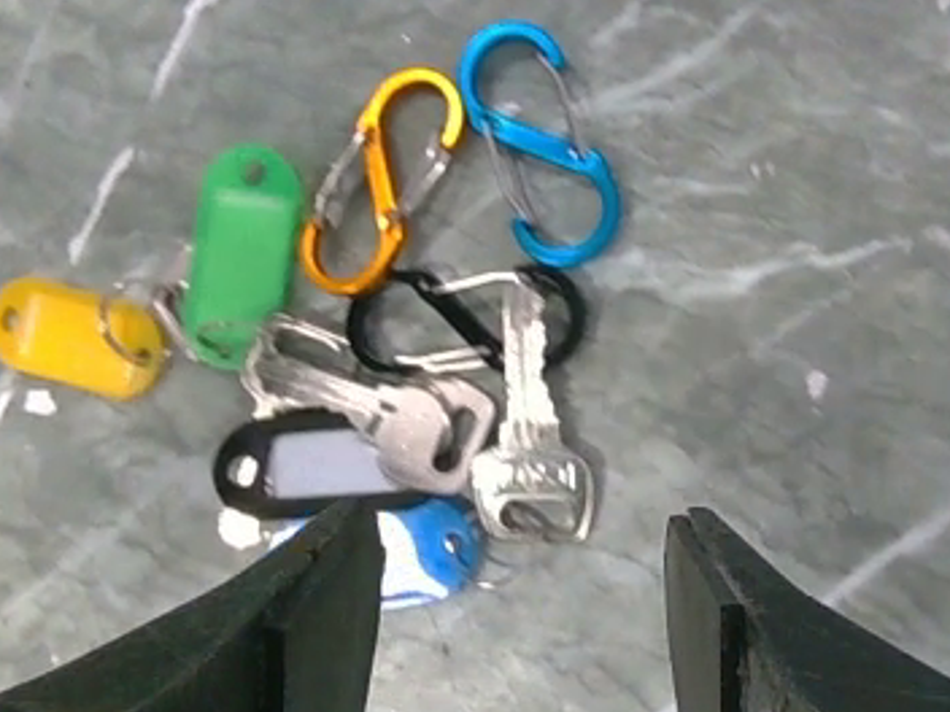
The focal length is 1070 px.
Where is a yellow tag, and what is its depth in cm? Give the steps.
Location: (52, 333)
Opposite edges: (62, 385), (89, 291)
Apparent size = √((89 − 62)² + (385 − 291)²) = 98 px
Physical size ≈ 2.2 cm
Distance from the camera = focal length × physical size ÷ apparent size = 1070 × 2.2 ÷ 98 = 24.0 cm
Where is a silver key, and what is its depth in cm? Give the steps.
Location: (533, 484)
Opposite edges: (533, 287), (533, 538)
Apparent size = 538 − 287 = 251 px
Physical size ≈ 5.0 cm
Distance from the camera = focal length × physical size ÷ apparent size = 1070 × 5.0 ÷ 251 = 21.3 cm
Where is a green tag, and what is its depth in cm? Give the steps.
Location: (252, 206)
Opposite edges: (224, 369), (262, 145)
Apparent size = √((262 − 224)² + (369 − 145)²) = 227 px
Physical size ≈ 4.9 cm
Distance from the camera = focal length × physical size ÷ apparent size = 1070 × 4.9 ÷ 227 = 23.1 cm
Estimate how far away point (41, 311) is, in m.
0.245
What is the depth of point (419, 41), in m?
0.225
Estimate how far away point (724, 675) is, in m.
0.098
